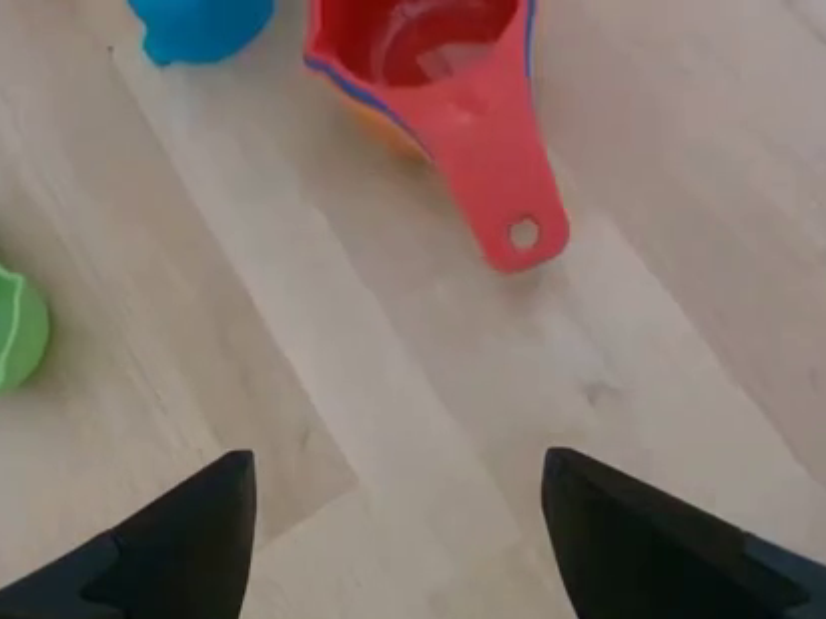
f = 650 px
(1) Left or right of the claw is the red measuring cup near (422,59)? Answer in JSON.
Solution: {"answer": "right"}
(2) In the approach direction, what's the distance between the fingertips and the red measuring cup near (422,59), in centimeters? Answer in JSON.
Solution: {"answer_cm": 20.5}
